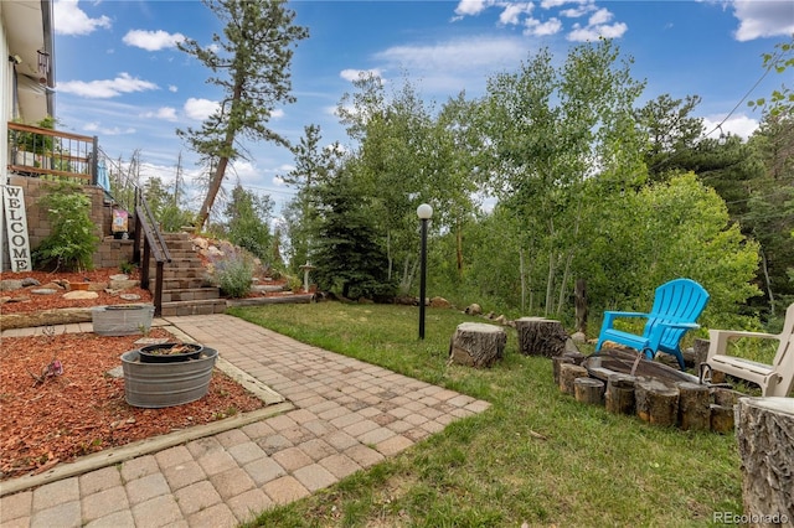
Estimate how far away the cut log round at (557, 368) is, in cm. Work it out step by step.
Endpoints: (572, 357), (554, 382)
Real span ≈ 28.0 cm
Span in the image = √((572 - 554)² + (382 - 357)²) = 31 px
Focal length ≈ 350 px
Distance from the camera = focal length × real span / span in the image = 350 × 28.0 / 31 = 316.1 cm
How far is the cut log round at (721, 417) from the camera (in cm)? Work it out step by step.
Endpoints: (721, 405), (721, 434)
Real span ≈ 19.1 cm
Span in the image = 434 - 405 = 29 px
Distance from the camera = focal length × real span / span in the image = 350 × 19.1 / 29 = 230.5 cm
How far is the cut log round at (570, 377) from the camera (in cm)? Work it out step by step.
Endpoints: (572, 363), (572, 395)
Real span ≈ 26.3 cm
Span in the image = 395 - 363 = 32 px
Distance from the camera = focal length × real span / span in the image = 350 × 26.3 / 32 = 287.7 cm
